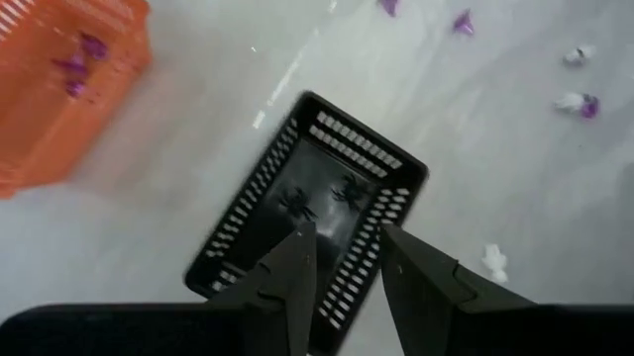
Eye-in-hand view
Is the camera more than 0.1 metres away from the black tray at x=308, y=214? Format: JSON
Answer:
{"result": true}
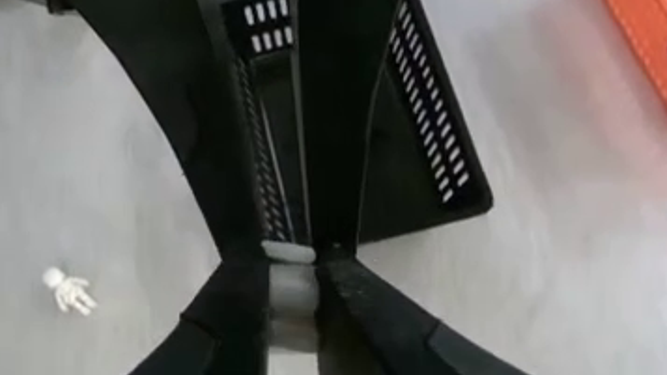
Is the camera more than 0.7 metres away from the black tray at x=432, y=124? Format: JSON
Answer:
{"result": false}
